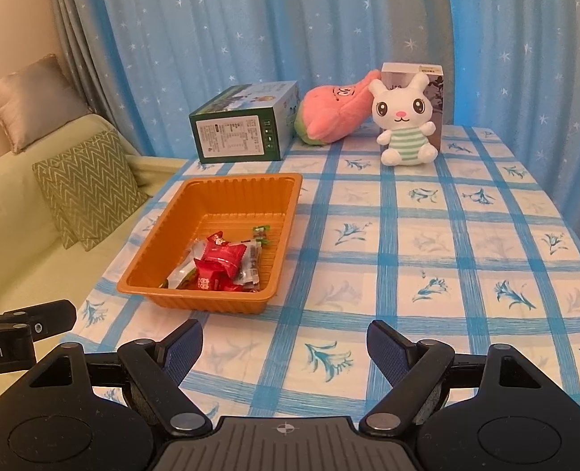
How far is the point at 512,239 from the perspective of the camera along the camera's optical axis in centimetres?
44.6

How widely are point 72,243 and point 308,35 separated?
3.889 ft

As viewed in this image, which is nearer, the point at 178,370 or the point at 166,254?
the point at 178,370

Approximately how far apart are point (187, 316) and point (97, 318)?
15.3 cm

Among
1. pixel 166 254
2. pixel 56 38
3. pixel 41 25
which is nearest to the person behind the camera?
pixel 166 254

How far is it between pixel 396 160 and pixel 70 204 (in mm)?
1146

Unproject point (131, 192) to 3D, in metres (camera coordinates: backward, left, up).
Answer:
(-1.297, 0.668, 0.188)

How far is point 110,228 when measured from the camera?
1211 millimetres

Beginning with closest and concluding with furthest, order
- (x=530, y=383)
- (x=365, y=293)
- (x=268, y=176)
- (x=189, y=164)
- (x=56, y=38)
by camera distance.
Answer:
1. (x=530, y=383)
2. (x=365, y=293)
3. (x=268, y=176)
4. (x=189, y=164)
5. (x=56, y=38)

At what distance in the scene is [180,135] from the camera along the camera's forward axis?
136.7 cm

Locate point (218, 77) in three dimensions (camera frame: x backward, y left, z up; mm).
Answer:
(-1084, 253, 567)

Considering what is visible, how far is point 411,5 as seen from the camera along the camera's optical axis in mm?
635

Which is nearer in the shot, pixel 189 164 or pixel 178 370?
pixel 178 370

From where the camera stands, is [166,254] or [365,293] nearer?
[365,293]

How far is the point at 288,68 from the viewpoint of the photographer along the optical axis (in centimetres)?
97.9

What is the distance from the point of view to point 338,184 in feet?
2.038

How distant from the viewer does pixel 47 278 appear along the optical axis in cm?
103.3

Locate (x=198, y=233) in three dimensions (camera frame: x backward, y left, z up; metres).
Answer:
(-0.564, 0.159, 0.005)

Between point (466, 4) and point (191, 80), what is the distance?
0.990 meters

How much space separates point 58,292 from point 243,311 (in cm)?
95.6

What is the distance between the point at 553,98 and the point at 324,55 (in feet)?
2.199

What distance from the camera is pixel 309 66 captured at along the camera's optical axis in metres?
0.927

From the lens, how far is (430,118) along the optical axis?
0.636 meters
